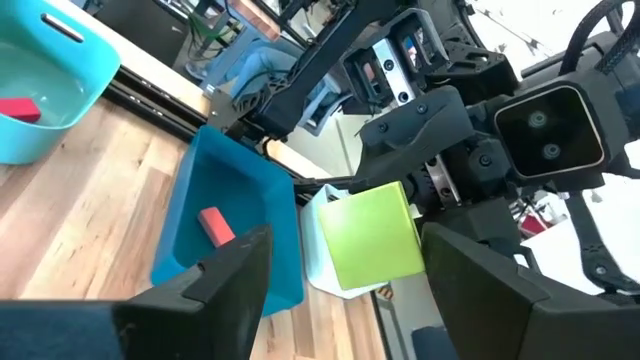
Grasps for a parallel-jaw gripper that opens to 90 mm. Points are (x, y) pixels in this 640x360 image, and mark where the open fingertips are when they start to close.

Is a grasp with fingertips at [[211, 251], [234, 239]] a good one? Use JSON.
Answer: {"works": false, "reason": "slips"}

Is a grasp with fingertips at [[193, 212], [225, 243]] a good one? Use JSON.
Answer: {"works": true}

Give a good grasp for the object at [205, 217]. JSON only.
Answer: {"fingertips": [[199, 203], [223, 252]]}

